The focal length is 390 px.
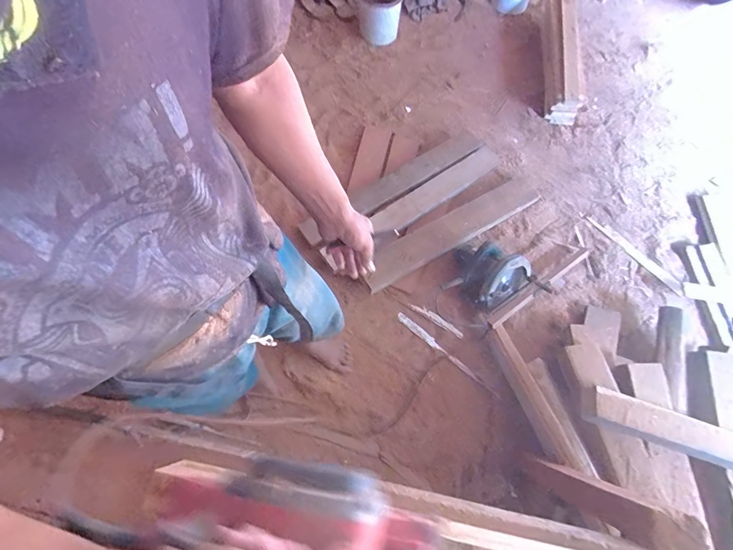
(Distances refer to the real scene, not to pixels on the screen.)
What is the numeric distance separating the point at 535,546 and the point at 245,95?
60.7cm

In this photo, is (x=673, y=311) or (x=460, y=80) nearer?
(x=673, y=311)

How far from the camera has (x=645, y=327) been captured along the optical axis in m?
1.219

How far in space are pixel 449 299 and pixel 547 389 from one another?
0.382 metres

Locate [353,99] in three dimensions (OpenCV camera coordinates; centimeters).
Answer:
(-4.9, -68.8, 154.0)

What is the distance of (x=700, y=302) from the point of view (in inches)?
45.60

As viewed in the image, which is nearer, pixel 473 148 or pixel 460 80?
pixel 473 148

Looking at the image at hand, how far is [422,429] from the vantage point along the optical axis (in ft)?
3.902

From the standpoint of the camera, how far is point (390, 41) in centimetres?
157.8

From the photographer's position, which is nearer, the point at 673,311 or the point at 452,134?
the point at 673,311

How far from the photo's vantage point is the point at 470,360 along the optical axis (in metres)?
1.225

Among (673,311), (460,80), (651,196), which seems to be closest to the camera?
(673,311)

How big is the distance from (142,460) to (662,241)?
4.958ft

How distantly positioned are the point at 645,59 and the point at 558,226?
703 millimetres

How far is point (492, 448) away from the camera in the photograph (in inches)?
43.77

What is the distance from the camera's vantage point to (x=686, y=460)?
0.928 m

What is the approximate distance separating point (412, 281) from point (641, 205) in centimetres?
80.7

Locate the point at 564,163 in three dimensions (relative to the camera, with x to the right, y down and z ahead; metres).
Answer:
(0.731, -0.413, 1.454)

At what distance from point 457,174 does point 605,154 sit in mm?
546

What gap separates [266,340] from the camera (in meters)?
0.600

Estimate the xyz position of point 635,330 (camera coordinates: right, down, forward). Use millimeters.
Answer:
(850, 174, 1242)

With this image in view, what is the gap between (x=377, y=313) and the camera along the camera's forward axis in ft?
4.343

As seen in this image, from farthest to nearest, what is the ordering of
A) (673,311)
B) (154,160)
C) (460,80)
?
(460,80)
(673,311)
(154,160)
